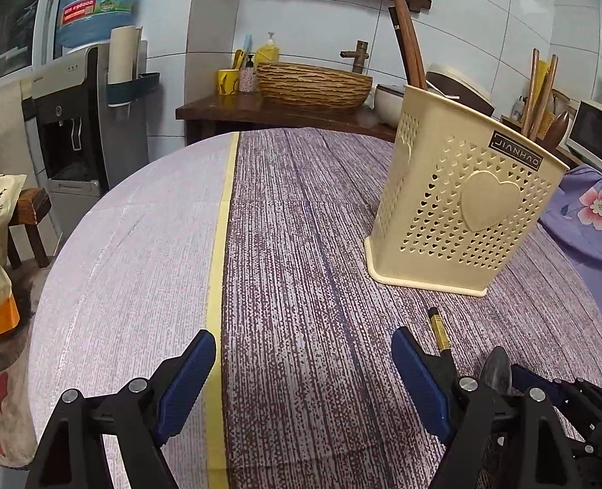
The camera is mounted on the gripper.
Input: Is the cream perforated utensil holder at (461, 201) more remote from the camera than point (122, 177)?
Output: No
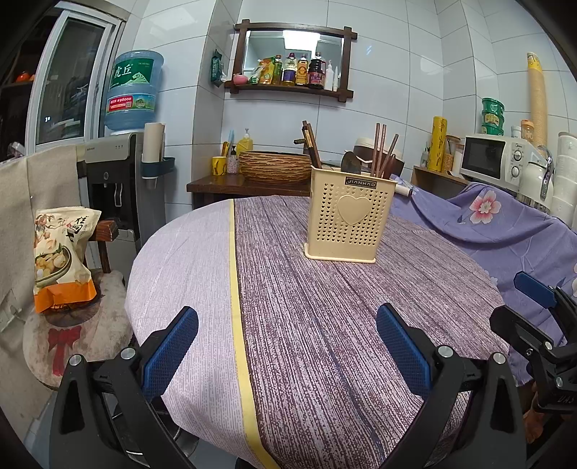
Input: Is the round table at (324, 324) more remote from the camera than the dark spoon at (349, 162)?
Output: No
